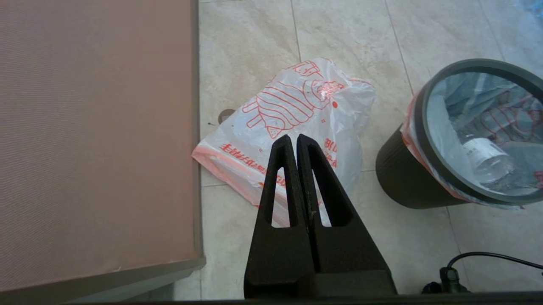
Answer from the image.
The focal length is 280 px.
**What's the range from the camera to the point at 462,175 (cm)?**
44.5 cm

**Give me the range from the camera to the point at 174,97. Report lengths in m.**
0.641 m

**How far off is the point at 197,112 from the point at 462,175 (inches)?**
25.5 in

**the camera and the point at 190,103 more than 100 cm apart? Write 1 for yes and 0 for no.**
0

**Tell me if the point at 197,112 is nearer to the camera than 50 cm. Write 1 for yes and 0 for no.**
0

